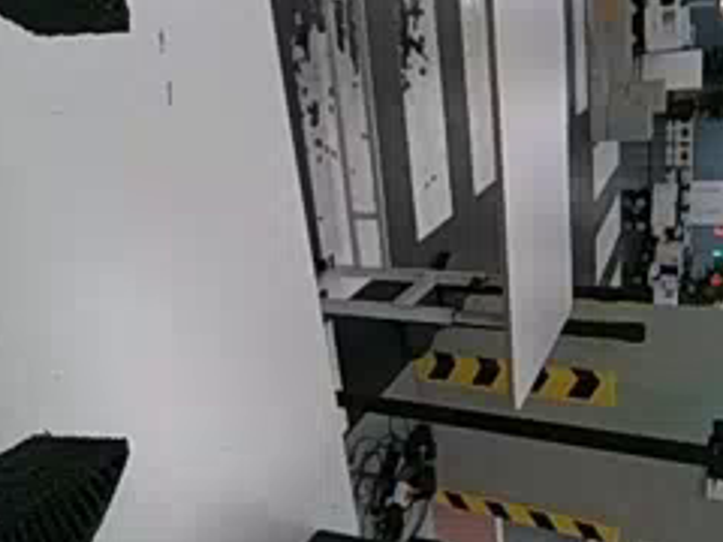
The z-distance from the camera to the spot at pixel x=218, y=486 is 53.3 centimetres.
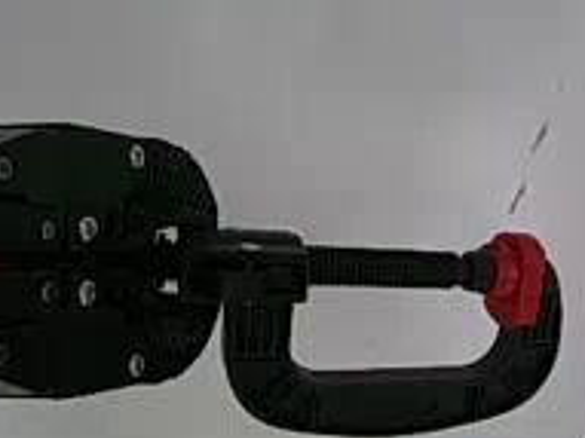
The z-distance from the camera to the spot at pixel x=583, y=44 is 32.0 centimetres.
